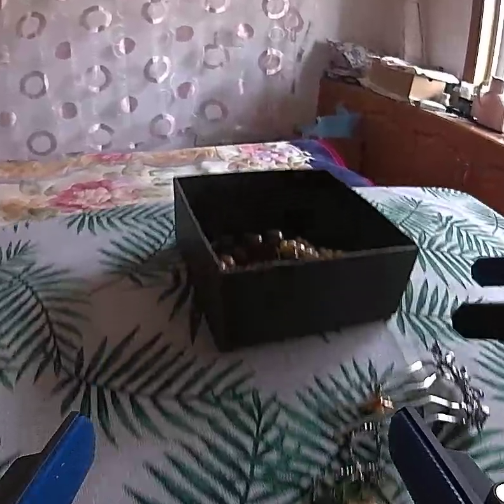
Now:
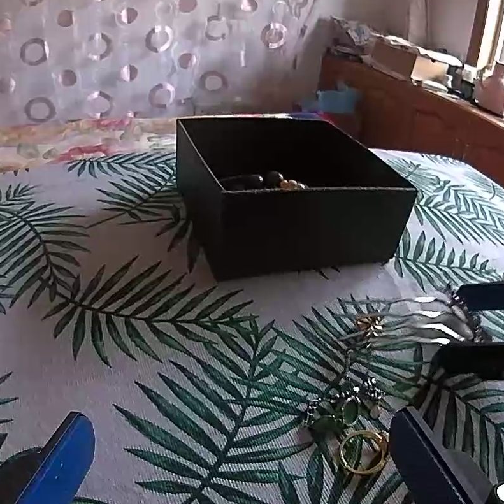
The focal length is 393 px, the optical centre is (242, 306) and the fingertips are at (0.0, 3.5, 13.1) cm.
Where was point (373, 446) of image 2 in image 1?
out of view
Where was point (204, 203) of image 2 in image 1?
[203, 269]
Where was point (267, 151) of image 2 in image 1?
[265, 209]
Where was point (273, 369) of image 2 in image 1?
[276, 445]
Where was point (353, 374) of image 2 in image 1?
[355, 444]
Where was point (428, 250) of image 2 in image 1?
[431, 300]
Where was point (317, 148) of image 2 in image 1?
[316, 203]
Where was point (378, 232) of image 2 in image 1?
[379, 293]
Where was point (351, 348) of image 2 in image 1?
[353, 418]
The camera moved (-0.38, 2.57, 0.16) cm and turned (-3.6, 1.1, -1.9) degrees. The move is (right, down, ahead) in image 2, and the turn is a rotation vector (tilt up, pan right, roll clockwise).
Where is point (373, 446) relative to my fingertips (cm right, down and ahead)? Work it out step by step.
Same point in image 1: out of view, so can't triangulate
Depth ≈ 15.3 cm
Right of the camera ≈ 5.6 cm
Down from the camera ≈ 5.9 cm
Offset = (right, down, depth) - fingertips = (5.6, 5.9, 15.3) - (0.0, 3.5, 13.1) = (5.6, 2.4, 2.2) cm
Would closing now pinch that exact spot? no
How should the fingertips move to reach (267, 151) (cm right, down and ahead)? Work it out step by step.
Same point in image 1: (265, 209)
Lens distortion: too large to triangulate
Depth ≈ 29.5 cm
Right of the camera ≈ 1.9 cm
Down from the camera ≈ -12.4 cm
Offset = (right, down, depth) - fingertips = (1.9, -12.4, 29.5) - (0.0, 3.5, 13.1) = (1.9, -15.9, 16.4) cm
Would closing now pinch that exact spot? no
